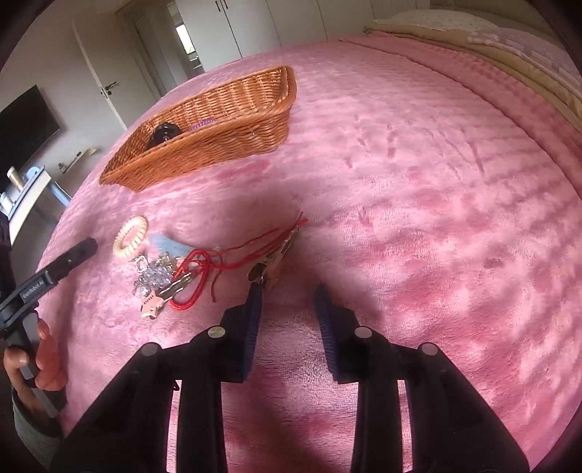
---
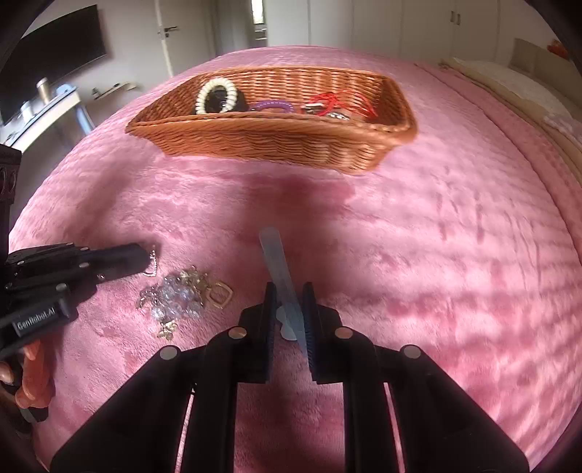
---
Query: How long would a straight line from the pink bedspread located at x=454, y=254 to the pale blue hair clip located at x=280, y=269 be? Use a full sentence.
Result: The distance from the pink bedspread located at x=454, y=254 to the pale blue hair clip located at x=280, y=269 is 0.128 metres.
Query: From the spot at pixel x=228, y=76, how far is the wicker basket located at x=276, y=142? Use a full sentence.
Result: A straight line from the spot at pixel x=228, y=76 to the wicker basket located at x=276, y=142 would be 0.205 metres long.
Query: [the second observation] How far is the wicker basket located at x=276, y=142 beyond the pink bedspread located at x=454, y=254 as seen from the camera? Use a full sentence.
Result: Relative to the camera, the wicker basket located at x=276, y=142 is deeper than the pink bedspread located at x=454, y=254 by 0.038 metres.
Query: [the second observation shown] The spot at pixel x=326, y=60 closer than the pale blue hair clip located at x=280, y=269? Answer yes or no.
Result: no
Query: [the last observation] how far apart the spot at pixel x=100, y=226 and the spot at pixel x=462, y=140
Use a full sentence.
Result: A straight line from the spot at pixel x=100, y=226 to the spot at pixel x=462, y=140 would be 0.483 metres long.
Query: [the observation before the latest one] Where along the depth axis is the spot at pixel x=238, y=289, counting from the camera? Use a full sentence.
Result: From where the picture was taken, the spot at pixel x=238, y=289 is about 0.142 metres away.
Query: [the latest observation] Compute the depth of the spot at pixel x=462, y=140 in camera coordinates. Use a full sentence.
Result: From the look of it, the spot at pixel x=462, y=140 is 0.248 metres from the camera.
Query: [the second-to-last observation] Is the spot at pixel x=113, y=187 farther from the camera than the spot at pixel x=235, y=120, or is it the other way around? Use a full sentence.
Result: For the spot at pixel x=113, y=187 versus the spot at pixel x=235, y=120, the deeper object is the spot at pixel x=113, y=187.
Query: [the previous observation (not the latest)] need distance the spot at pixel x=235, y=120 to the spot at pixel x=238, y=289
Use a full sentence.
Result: From the spot at pixel x=235, y=120 to the spot at pixel x=238, y=289 it is 0.142 metres.
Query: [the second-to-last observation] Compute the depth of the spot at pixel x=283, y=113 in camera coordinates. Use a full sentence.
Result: Seen from the camera, the spot at pixel x=283, y=113 lies at a depth of 0.189 metres.
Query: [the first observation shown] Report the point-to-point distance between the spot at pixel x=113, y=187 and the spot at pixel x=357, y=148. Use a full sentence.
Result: In the real scene, the spot at pixel x=113, y=187 and the spot at pixel x=357, y=148 are separated by 0.413 metres, point to point.
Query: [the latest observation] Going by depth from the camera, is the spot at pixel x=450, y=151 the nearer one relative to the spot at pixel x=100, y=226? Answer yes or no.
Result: no
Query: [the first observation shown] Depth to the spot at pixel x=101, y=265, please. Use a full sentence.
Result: Measured from the camera, the spot at pixel x=101, y=265 is 0.196 metres away.
